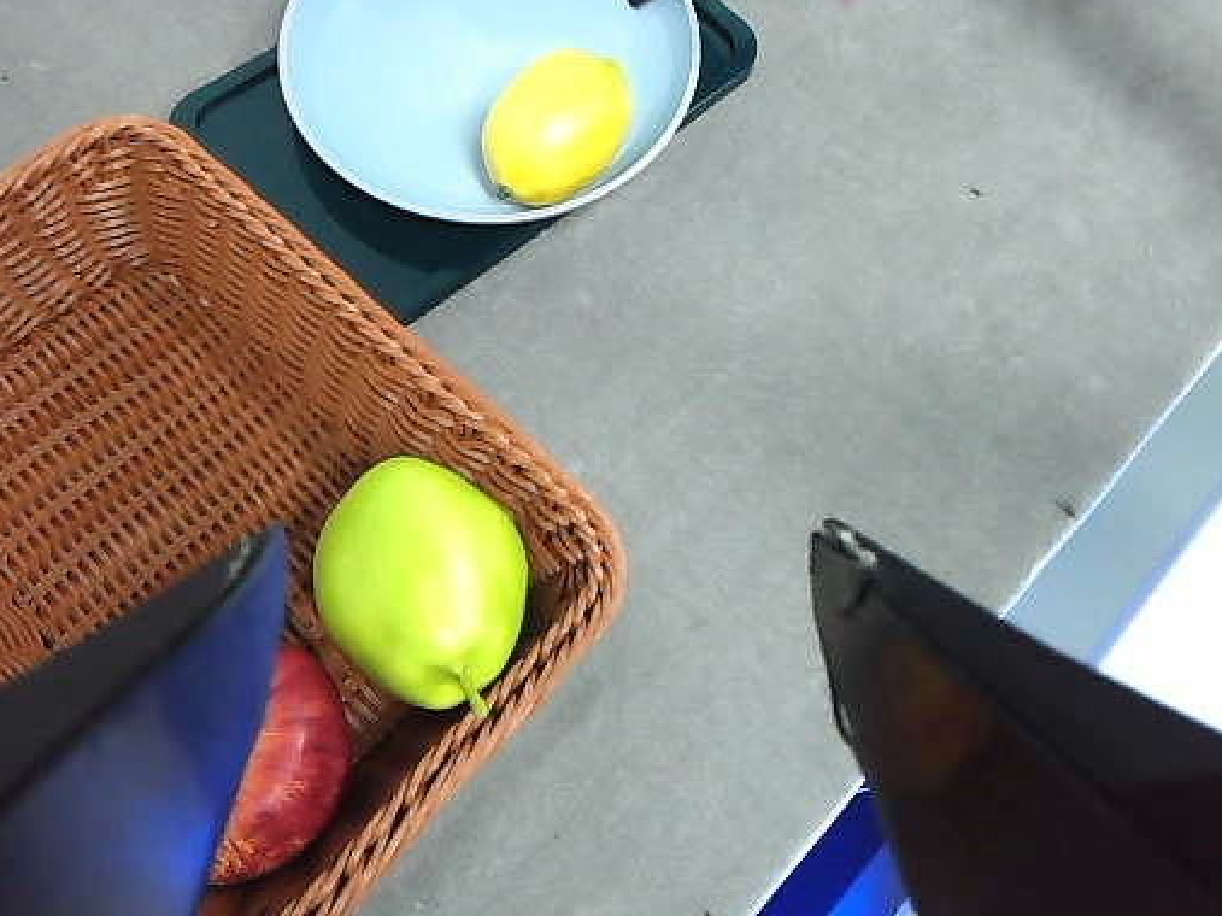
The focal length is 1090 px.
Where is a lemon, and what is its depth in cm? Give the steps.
Location: (560, 124)
Edges: (498, 186), (619, 65)
Size in pixels = sqrt((619 - 498)^2 + (186 - 65)^2) = 171 px
Physical size: about 7.7 cm
Depth = focal length * physical size / size in pixels = 1090 * 7.7 / 171 = 49.1 cm
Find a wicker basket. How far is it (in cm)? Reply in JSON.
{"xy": [30, 338], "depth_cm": 46.1}
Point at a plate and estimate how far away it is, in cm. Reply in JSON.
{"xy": [413, 25], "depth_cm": 56.5}
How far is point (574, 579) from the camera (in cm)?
38.2
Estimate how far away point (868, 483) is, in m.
0.464
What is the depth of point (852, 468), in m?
0.467
